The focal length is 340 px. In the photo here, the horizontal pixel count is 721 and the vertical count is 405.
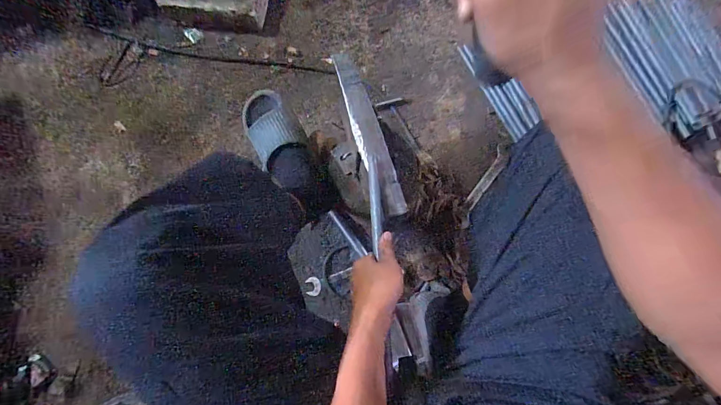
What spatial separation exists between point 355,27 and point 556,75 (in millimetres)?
651

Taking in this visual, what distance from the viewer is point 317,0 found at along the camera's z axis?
99.1 cm

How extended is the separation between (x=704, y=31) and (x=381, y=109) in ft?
2.928

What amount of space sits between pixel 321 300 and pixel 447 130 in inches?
22.06

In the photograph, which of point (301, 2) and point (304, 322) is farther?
point (301, 2)

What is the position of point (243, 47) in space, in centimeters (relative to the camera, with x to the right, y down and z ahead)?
(-33.6, -44.5, 98.0)

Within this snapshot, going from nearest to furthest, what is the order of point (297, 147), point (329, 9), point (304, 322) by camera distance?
point (297, 147)
point (304, 322)
point (329, 9)

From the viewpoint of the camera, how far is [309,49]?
989 millimetres

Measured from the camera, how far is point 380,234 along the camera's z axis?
1.588ft

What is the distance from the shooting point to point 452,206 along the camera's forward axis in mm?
857

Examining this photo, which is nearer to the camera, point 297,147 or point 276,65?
point 297,147

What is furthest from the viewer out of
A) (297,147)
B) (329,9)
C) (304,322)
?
(329,9)

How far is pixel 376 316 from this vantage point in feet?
1.234

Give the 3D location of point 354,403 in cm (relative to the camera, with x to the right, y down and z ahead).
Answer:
(-0.6, 19.1, 32.4)

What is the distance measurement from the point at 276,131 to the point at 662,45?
0.969m

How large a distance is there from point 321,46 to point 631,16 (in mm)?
811

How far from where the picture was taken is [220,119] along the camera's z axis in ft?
3.098

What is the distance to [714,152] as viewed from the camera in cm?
86.2

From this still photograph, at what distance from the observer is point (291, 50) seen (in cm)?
98.3

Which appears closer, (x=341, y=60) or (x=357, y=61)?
(x=341, y=60)

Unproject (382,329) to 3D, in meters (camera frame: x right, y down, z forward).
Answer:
(0.024, 0.141, 0.379)

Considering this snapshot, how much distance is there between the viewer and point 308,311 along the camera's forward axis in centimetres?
82.9

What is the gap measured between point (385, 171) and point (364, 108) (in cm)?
12.0
